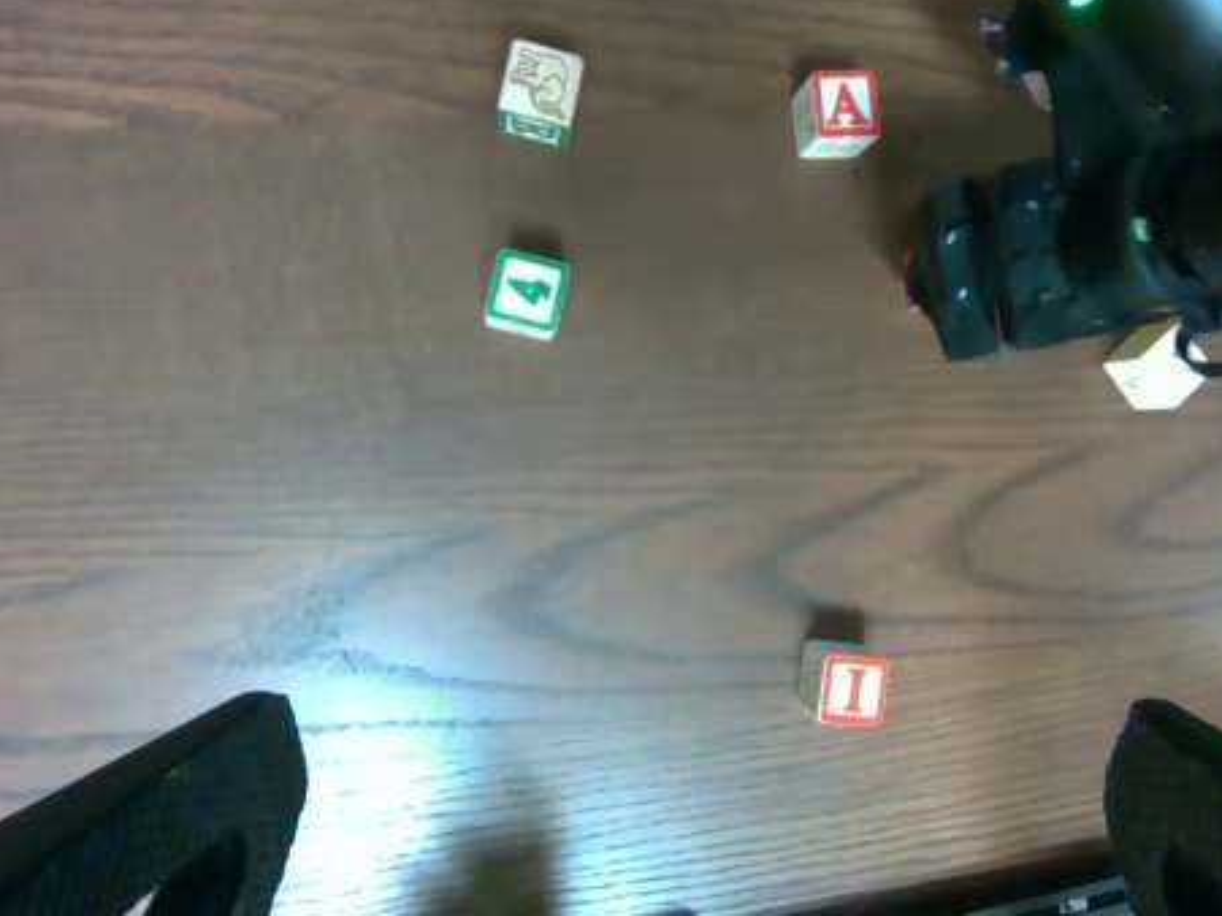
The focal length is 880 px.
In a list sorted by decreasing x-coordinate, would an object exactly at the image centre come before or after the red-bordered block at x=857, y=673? after
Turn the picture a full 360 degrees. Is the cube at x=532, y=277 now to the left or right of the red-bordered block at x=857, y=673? left
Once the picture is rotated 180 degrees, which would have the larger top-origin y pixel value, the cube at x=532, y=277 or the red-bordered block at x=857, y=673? the cube
